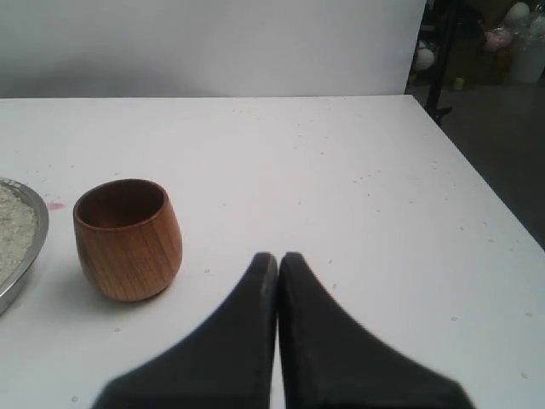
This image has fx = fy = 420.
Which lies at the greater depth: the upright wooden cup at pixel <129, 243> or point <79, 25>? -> point <79, 25>
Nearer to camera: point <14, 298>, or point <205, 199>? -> point <14, 298>
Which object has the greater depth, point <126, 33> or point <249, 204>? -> point <126, 33>
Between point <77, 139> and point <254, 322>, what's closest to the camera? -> point <254, 322>
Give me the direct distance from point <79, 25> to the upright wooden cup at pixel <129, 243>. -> about 50.3 centimeters
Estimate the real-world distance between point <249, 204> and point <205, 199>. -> about 4.9 centimeters
